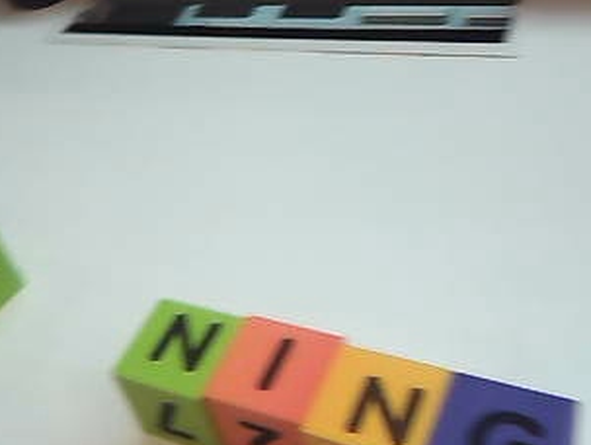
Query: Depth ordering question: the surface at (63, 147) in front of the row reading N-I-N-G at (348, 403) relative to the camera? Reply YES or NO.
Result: NO
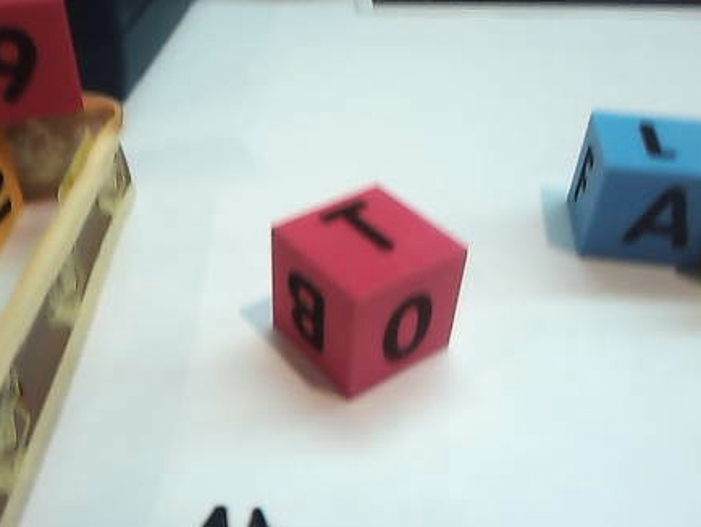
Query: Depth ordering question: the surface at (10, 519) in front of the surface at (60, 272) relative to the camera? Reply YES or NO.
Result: YES
